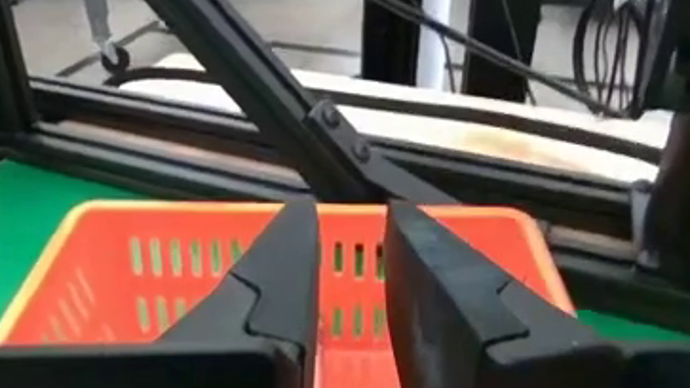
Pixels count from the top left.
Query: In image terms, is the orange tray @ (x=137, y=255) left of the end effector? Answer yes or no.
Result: yes
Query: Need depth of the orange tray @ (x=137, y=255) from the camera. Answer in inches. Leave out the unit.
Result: 8
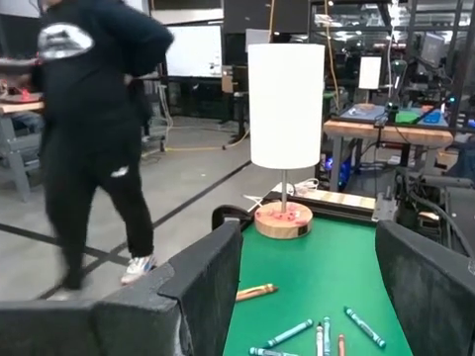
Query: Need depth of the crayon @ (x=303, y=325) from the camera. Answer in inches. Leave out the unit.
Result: 19
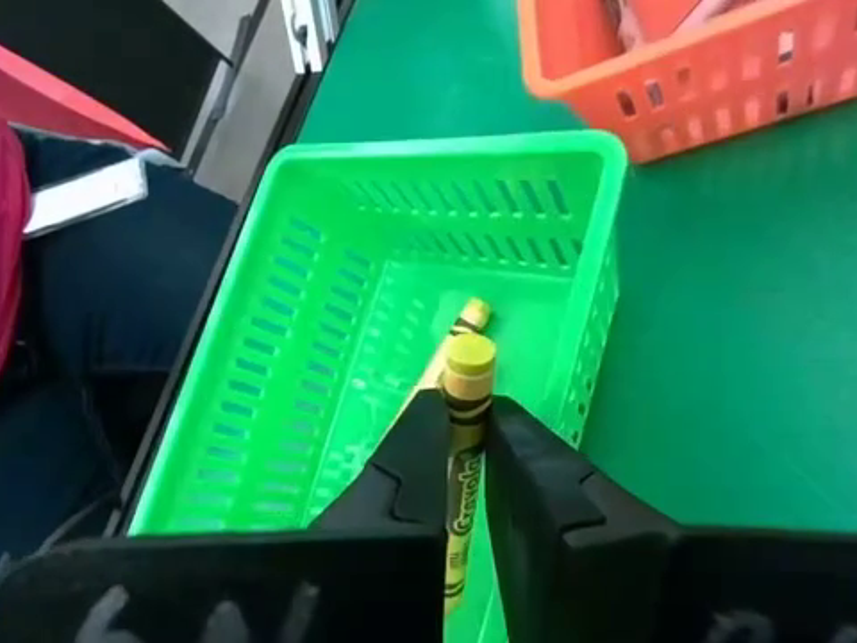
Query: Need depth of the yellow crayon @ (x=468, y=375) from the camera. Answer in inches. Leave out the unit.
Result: 4
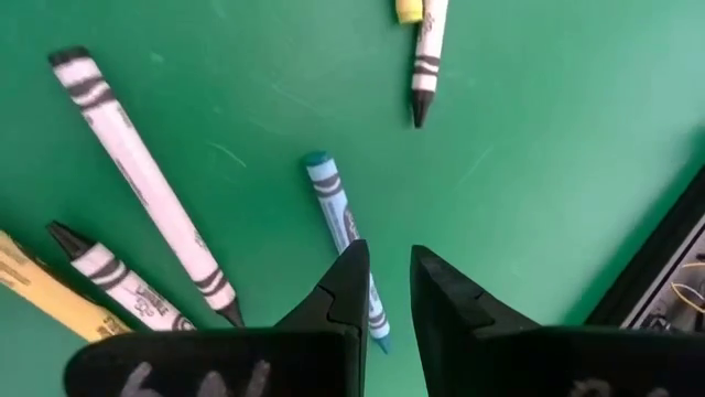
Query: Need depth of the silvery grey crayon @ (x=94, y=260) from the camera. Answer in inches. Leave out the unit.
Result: 4
